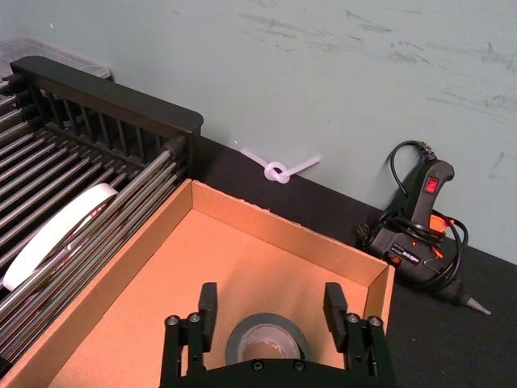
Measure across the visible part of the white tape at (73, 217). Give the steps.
Physical span ≈ 1.5 cm
Edge pixels: (46, 223), (63, 242)
Span in the image = √((63 − 46)² + (242 − 223)²) = 25 px
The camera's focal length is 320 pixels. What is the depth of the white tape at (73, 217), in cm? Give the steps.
Depth = focal length × physical span / span in the image = 320 × 1.5 / 25 = 19.2 cm
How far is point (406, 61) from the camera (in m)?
0.258
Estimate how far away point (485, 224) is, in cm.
31.8
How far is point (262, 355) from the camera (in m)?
0.239
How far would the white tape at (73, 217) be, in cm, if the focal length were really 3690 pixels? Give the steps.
Depth = focal length × physical span / span in the image = 3690 × 1.5 / 25 = 221.4 cm
